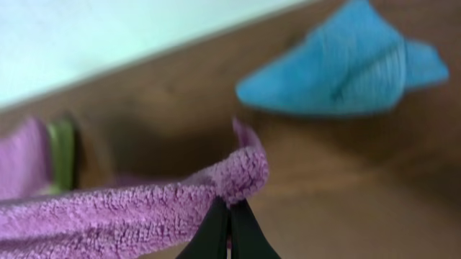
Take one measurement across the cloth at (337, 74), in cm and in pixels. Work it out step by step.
Physical span: about 14.4 cm
Edges: (308, 35), (367, 115)
Apparent span = sqrt((367 - 308)^2 + (115 - 35)^2) = 99 px
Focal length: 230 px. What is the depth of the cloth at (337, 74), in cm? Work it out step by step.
Distance = focal length * physical span / apparent span = 230 * 14.4 / 99 = 33.5 cm
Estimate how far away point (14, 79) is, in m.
0.541
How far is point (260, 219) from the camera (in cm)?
31.5
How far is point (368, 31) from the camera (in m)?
0.351
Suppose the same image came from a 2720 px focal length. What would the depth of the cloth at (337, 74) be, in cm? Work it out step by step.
Distance = focal length * physical span / apparent span = 2720 * 14.4 / 99 = 395.6 cm
